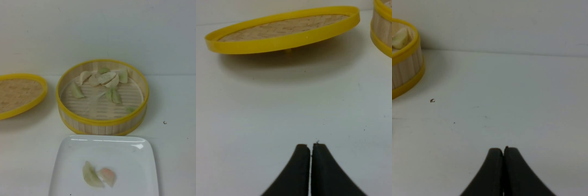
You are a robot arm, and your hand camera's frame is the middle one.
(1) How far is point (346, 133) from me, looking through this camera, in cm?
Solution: 28.9 centimeters
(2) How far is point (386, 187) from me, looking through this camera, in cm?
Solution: 23.3 centimeters
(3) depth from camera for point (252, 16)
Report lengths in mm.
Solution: 551 millimeters
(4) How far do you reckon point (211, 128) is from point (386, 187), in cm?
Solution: 21.5 centimeters
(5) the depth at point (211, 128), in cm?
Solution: 31.5 centimeters
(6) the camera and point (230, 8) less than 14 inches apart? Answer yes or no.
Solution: No
